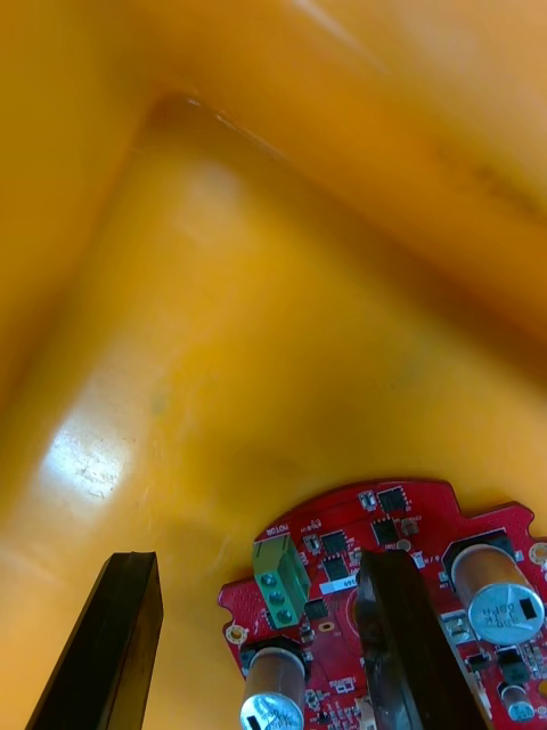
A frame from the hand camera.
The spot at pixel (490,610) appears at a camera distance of 98 millimetres.
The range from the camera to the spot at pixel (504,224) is 96 millimetres.
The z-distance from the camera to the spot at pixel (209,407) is 114 millimetres.
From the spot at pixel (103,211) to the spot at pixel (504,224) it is 88 millimetres.
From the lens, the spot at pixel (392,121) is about 92 millimetres away.
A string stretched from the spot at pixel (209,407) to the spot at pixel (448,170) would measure 77 millimetres.
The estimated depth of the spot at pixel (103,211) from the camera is 99 millimetres.
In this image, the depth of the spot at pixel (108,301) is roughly 107 millimetres.
